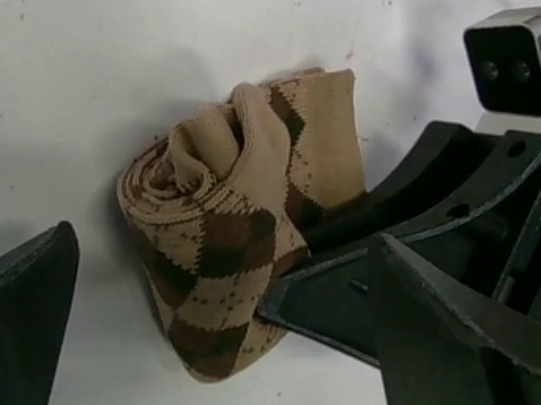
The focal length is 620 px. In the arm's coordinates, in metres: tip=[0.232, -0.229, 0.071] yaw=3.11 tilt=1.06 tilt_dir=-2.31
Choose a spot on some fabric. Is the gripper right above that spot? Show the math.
Fabric: at (218, 199)
Spot straight below the gripper: (74, 206)
Gap right in the picture ≈ 0.021 m
Gap up in the picture ≈ 0.005 m
Picture right, in the arm's axes = (cos(yaw), sin(yaw)) = (cos(3.11), sin(3.11)) = (-1.000, 0.032)
Picture up, in the arm's axes = (-sin(yaw), cos(yaw)) = (-0.032, -1.000)
Move = gap right × picture right + gap up × picture up = 0.021 × (-1.000, 0.032) + 0.005 × (-0.032, -1.000) = (-0.021, -0.004) m
Goal = tip + move = (0.232, -0.229) + (-0.021, -0.004) = (0.211, -0.233) m
Length of the move = √((-0.021)² + (-0.004)²) = 0.021 m
Lined up (within 0.02 m)? 0.021 ≥ 0.02, so no
